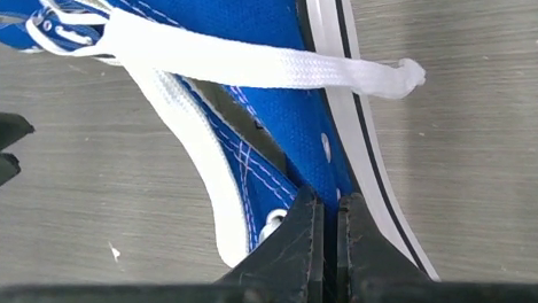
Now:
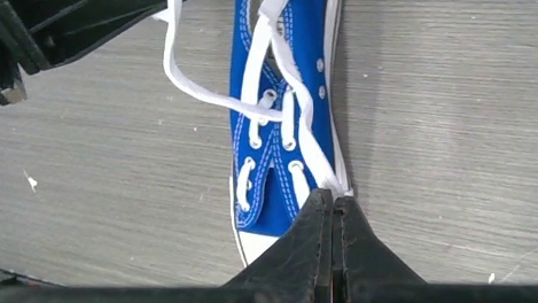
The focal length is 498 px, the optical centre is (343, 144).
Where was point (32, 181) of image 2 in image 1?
[116, 252]
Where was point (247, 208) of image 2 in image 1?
hidden
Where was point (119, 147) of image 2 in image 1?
[195, 215]
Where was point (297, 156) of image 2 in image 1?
hidden
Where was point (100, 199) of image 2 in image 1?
[175, 266]
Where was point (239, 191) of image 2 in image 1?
hidden
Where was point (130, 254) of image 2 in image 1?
out of view
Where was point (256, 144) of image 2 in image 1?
hidden
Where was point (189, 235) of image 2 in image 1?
hidden
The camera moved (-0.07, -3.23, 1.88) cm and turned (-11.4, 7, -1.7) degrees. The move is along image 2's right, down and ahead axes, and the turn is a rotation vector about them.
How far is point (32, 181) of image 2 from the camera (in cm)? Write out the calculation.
In image 1: (116, 252)
Lens distortion: small
With the camera's turn undone = (116, 252) rotated by (11.4, -7, 1.7) degrees = (42, 147)
Parallax in y = 147 - 181 = -34 px
Pixels from centre = 147 - 144 = 3 px
Depth = (focal length * move down - pixels from centre * move ahead) / parallax = (498 * (-3.23) - 3 * 1.88) / (-34) = (-1608.54 - 5.64) / (-34) = -1614.18 / (-34) = 47.5 cm
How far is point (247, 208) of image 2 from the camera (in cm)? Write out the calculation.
In image 1: hidden, so can't triangulate
Depth by eye ≈ 34.7 cm
